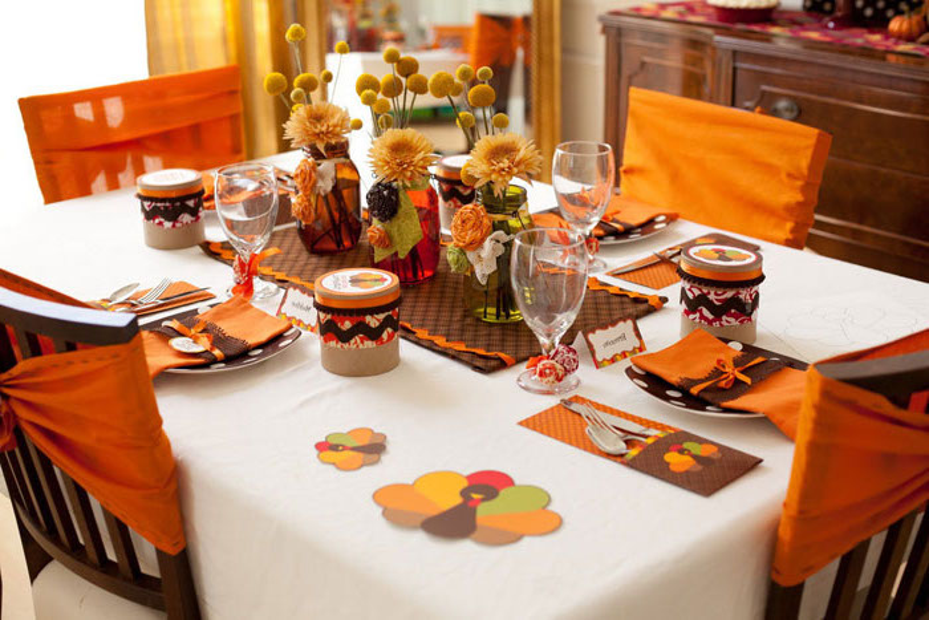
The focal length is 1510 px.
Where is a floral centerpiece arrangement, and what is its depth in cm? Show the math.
Position in the image: (491, 203)
Edges: (489, 68), (491, 320)
Size in pixels = √((491 - 489)² + (320 - 68)²) = 252 px
Physical size ≈ 31.6 cm
Distance = focal length · physical size / size in pixels = 1510 · 31.6 / 252 = 189.3 cm
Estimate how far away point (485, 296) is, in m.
1.936
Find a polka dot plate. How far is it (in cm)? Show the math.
Position in the image: (693, 401)
Edges: (636, 387), (806, 368)
Size in pixels = √((806 - 636)² + (387 - 368)²) = 171 px
Physical size ≈ 19.5 cm
Distance = focal length · physical size / size in pixels = 1510 · 19.5 / 171 = 172.2 cm
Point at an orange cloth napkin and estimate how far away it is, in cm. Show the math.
Position in the image: (741, 394)
Edges: (639, 355), (799, 402)
Size in pixels = √((799 - 639)² + (402 - 355)²) = 167 px
Physical size ≈ 19.3 cm
Distance = focal length · physical size / size in pixels = 1510 · 19.3 / 167 = 174.5 cm
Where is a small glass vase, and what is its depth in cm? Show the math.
Position in the image: (498, 280)
Edges: (489, 321), (511, 185)
Size in pixels = √((511 - 489)² + (321 - 185)²) = 138 px
Physical size ≈ 17.7 cm
Distance = focal length · physical size / size in pixels = 1510 · 17.7 / 138 = 193.7 cm
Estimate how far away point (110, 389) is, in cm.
153.9
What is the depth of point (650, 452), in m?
1.609
